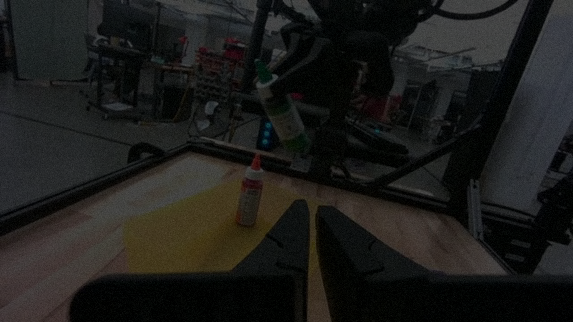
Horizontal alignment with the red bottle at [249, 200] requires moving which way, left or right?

left

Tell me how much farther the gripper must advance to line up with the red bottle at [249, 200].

about 32.9 cm

